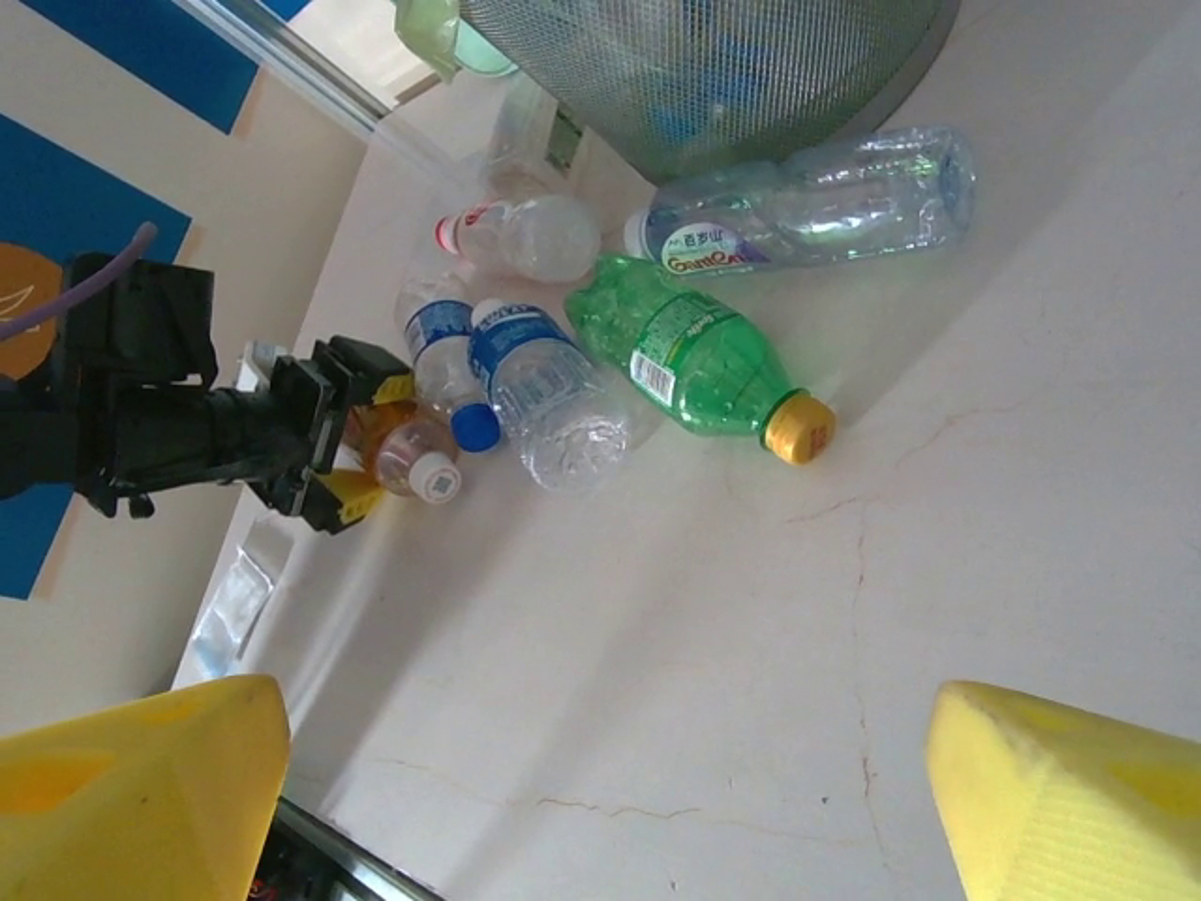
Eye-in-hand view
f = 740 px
**Question:** More than 30 mm wide: is that true of the upended green bottle at (695, 355)?
**Answer:** yes

